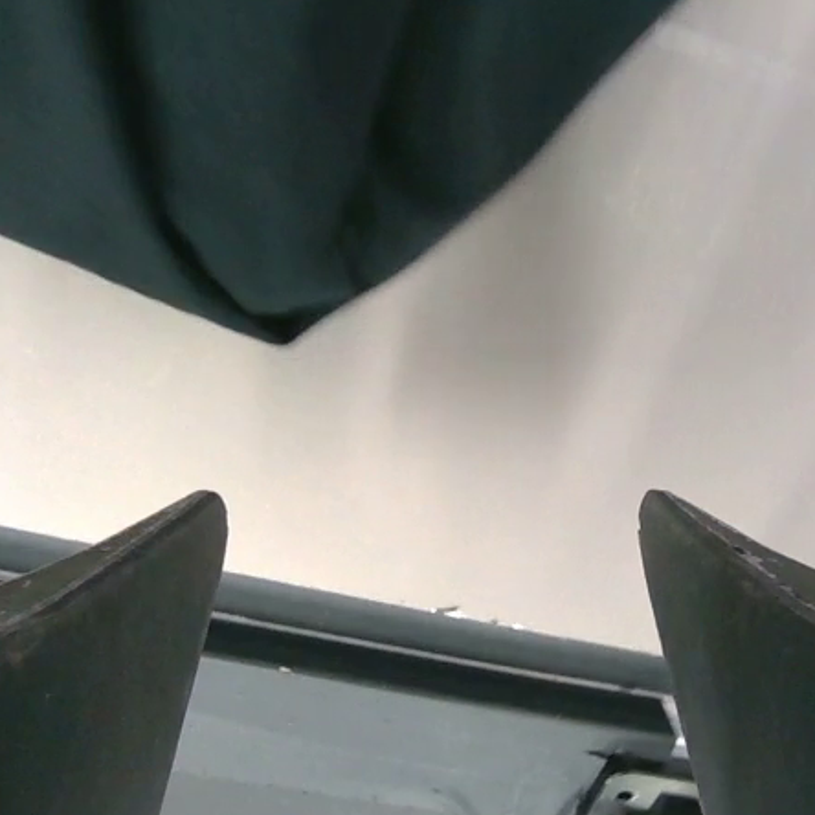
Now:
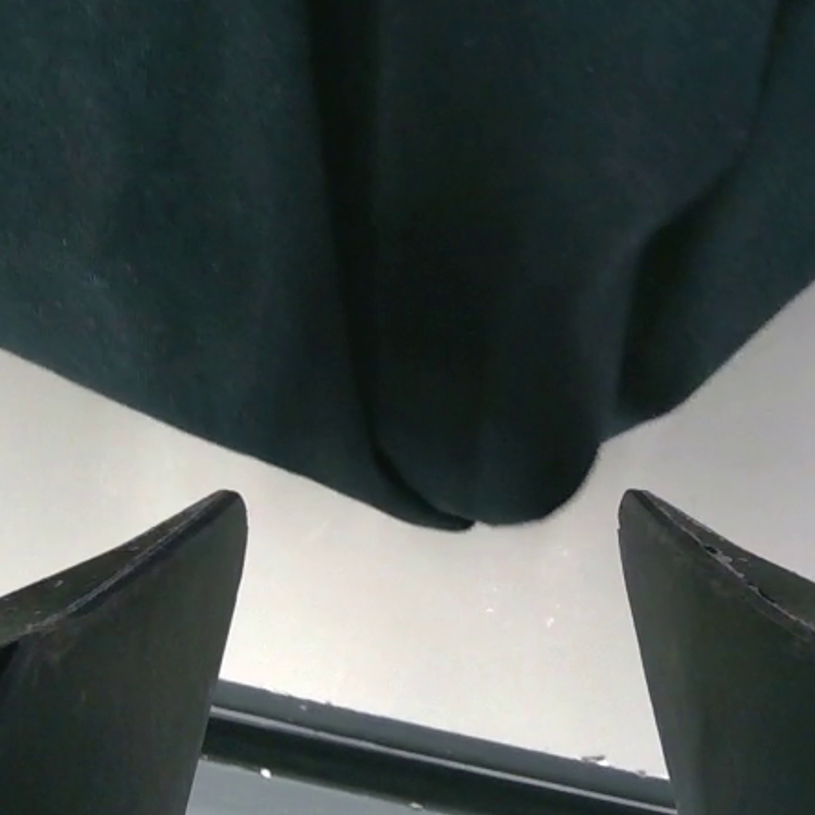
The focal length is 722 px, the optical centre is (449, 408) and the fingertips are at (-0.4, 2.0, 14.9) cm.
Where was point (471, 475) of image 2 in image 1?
[259, 247]
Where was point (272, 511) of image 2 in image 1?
[126, 341]
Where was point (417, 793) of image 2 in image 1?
[285, 658]
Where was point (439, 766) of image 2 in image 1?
[311, 638]
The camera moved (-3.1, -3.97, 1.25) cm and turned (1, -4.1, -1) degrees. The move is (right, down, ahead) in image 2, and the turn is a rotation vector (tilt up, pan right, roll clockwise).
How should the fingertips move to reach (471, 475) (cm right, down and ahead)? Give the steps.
Match in image 1: (259, 247)
Lens distortion: small
Without the rotation = (259, 247) rotated by (-1, 4.1, 1) degrees = (317, 260)
Shift in y = 260 - 475 = -215 px
Pixels from centre = 260 - 408 = -148 px
Depth = (focal length × move down - pixels from centre × move ahead) / shift = (722 × (-3.97) - (-148) × 1.25) / (-215) = (-2866.34 - (-185)) / (-215) = -2681.34 / (-215) = 12.5 cm
Right of the camera = (x - centre x) × depth / focal length = (471 - 449) × 12.5 / 722 = 0.4 cm
Down from the camera = (y - centre y) × depth / focal length = (475 - 408) × 12.5 / 722 = 1.2 cm
From the fingertips = (right, down, depth) - fingertips = (0.4, 1.2, 12.5) - (-0.4, 2.0, 14.9) = (0.8, -0.8, -2.4) cm
Is that point where the fingertips would close? no
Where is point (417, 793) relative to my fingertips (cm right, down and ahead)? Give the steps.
Match in image 1: (285, 658)
Lens distortion: small
Without the rotation = (285, 658) rotated by (-1, 4.1, 1) degrees = (333, 666)
Shift in y = 666 - 793 = -127 px
Pixels from centre = 666 - 408 = 258 px
Depth = (focal length × move down - pixels from centre × move ahead) / shift = (722 × (-3.97) - 258 × 1.25) / (-127) = (-2866.34 - 322.5) / (-127) = -3188.84 / (-127) = 25.1 cm
Right of the camera ≈ -1.1 cm
Down from the camera ≈ 13.6 cm
From the fingertips = (right, down, depth) - fingertips = (-1.1, 13.6, 25.1) - (-0.4, 2.0, 14.9) = (-0.7, 11.6, 10.2) cm
Is that point where the fingertips would close? no
